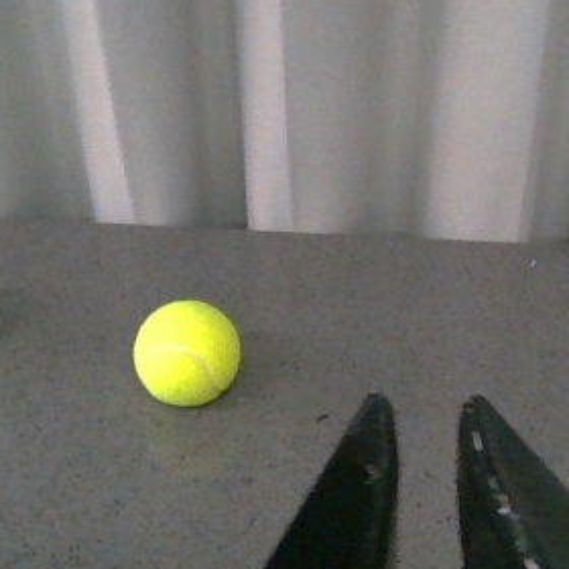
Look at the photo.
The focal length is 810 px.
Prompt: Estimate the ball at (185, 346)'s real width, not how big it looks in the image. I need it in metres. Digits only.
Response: 0.067

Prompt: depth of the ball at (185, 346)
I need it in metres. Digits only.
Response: 0.503

